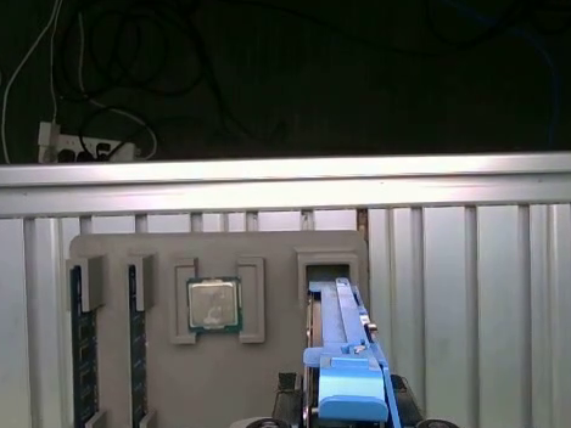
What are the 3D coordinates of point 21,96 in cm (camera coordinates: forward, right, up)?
(120.6, -64.0, 28.6)

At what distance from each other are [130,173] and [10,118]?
1043 millimetres

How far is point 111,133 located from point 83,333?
94.6cm

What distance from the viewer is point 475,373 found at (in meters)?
0.347

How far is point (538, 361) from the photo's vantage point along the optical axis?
345 millimetres

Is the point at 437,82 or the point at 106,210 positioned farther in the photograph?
the point at 437,82

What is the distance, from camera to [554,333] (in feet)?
1.127

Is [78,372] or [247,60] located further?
[247,60]

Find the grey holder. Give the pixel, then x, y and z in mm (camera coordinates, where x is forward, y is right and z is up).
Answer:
(216, 383), at (348, -49, -121)

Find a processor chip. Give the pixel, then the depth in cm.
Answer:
[213,305], 33.3 cm

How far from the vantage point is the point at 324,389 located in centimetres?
12.6

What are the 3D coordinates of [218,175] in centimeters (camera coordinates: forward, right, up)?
(34.8, -4.7, 2.8)

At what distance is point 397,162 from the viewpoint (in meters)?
0.343

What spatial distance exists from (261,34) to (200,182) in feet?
2.968

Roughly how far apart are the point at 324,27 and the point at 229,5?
23.4cm

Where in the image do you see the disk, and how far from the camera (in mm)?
(343, 317), 188 mm

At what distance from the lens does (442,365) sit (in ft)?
1.142

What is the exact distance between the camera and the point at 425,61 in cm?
114.5

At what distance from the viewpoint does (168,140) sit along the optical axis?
46.52 inches

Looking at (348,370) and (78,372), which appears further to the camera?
(78,372)
